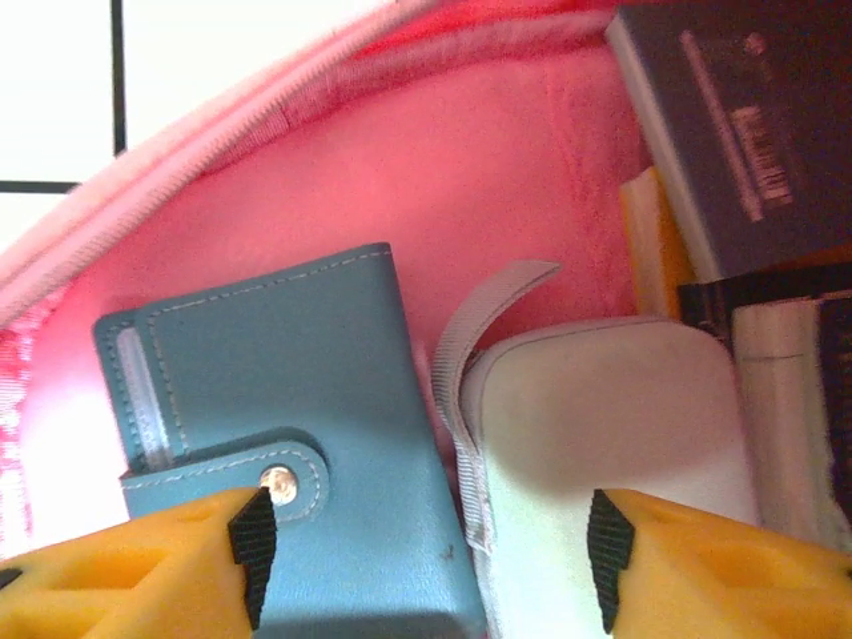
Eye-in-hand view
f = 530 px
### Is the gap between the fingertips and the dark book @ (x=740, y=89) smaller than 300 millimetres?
yes

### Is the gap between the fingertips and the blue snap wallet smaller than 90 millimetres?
yes

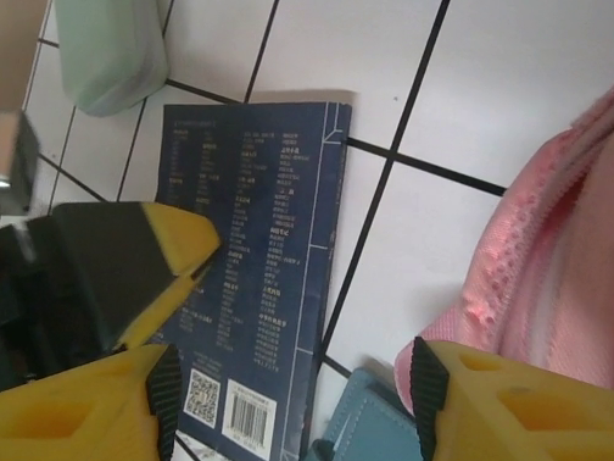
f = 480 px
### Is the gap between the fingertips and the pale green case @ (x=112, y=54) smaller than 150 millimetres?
no

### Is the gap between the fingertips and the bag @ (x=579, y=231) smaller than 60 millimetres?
no

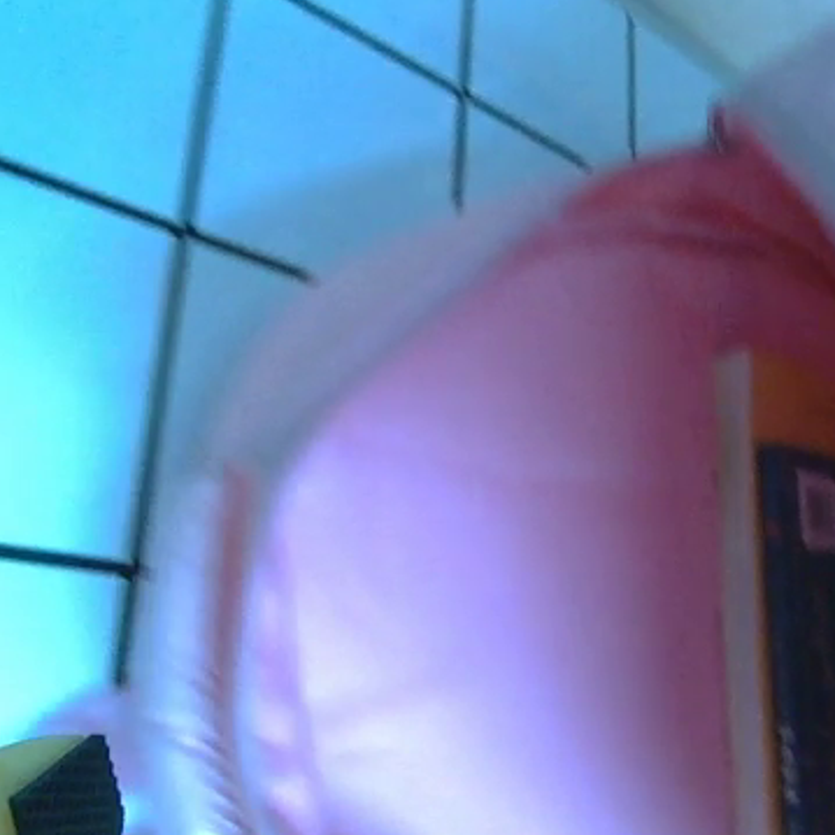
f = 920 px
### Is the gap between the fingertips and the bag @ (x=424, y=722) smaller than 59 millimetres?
no

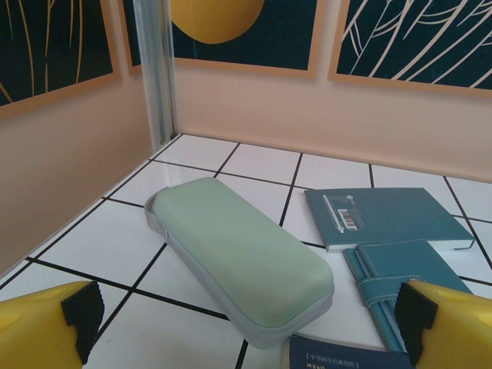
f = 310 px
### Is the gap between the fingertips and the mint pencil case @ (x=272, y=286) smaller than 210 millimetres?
yes

